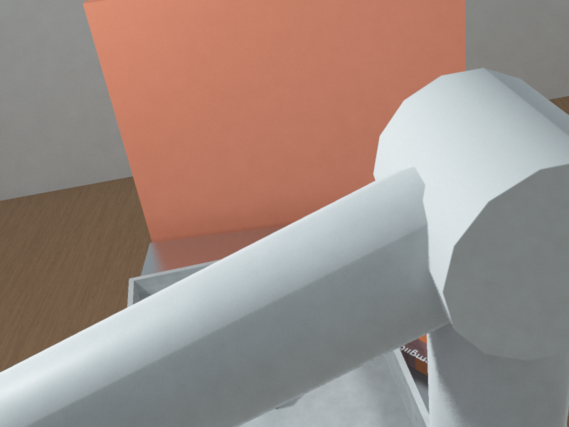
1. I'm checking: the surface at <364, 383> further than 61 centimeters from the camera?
yes
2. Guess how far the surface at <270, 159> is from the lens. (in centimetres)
Estimated at 143.6 centimeters.
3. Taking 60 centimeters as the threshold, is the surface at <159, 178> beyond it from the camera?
yes
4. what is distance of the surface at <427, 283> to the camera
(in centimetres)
Approximately 32.6 centimeters.
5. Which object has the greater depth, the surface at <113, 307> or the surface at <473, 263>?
The farther one is the surface at <113, 307>.
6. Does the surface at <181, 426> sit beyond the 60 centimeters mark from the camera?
no
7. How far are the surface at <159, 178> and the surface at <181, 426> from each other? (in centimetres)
Roughly 115.2 centimeters.
